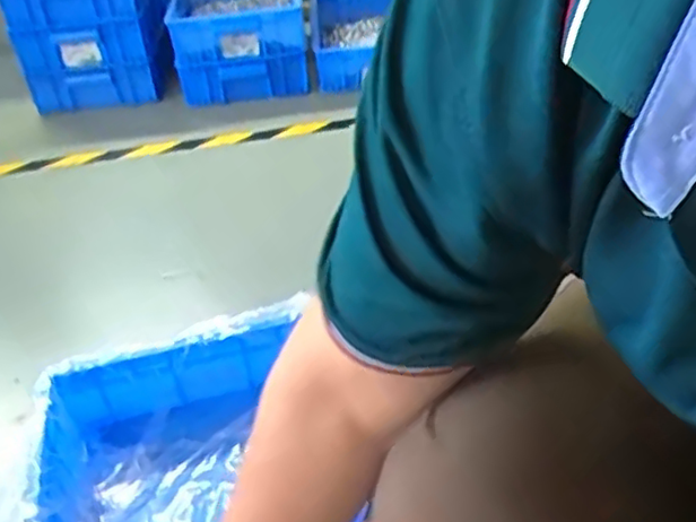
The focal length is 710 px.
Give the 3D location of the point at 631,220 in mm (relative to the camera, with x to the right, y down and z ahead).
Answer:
(92, -13, 232)

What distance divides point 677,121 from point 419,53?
0.099 metres

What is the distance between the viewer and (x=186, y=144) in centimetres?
165.8

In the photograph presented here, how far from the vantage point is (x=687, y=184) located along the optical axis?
18.8 centimetres

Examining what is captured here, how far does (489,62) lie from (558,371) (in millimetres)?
209

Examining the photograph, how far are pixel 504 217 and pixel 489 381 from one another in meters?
0.151

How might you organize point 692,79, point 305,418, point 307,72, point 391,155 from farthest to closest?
point 307,72, point 305,418, point 391,155, point 692,79

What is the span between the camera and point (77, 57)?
1.685 meters

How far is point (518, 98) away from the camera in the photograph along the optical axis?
0.716 feet

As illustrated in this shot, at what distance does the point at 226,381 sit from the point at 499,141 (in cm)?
78.8

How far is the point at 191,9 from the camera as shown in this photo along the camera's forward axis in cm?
157.7

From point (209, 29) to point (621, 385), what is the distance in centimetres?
138.0

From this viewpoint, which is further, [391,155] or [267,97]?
[267,97]

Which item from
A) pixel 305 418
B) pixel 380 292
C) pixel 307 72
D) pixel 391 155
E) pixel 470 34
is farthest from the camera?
pixel 307 72

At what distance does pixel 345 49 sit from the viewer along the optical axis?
5.455 ft

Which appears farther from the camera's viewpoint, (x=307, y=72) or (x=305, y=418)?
(x=307, y=72)

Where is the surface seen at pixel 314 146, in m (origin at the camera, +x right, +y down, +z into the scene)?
(-0.079, -0.271, 1.686)

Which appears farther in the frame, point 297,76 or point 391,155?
point 297,76

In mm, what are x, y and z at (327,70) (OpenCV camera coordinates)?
(-47, -429, 1603)

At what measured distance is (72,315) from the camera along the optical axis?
1.687 metres

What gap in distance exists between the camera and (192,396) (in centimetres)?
95.8

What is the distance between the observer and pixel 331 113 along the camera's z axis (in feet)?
5.358

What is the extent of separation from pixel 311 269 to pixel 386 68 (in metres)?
1.651
